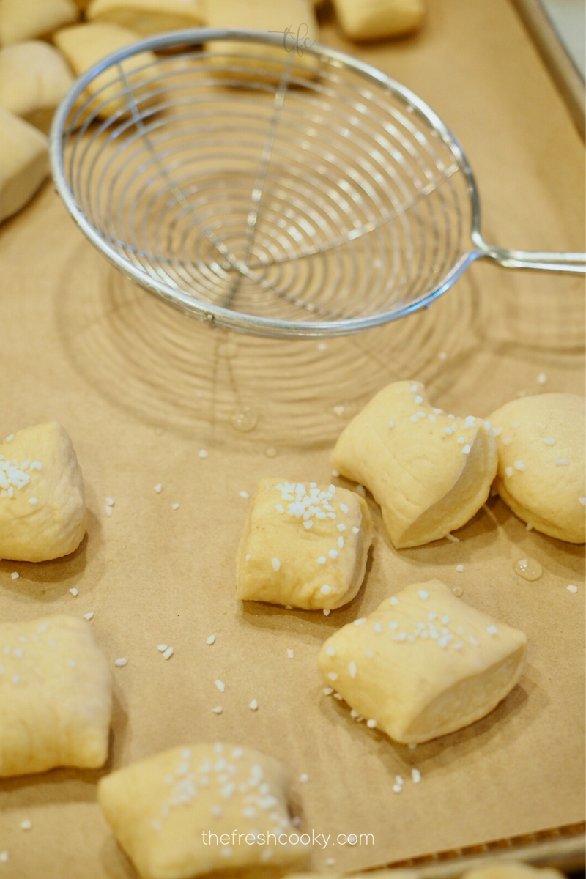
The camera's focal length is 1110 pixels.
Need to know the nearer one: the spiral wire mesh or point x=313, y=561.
Point x=313, y=561.
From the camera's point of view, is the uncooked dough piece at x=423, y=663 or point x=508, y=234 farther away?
Point x=508, y=234.
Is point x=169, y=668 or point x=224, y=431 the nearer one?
Point x=169, y=668.
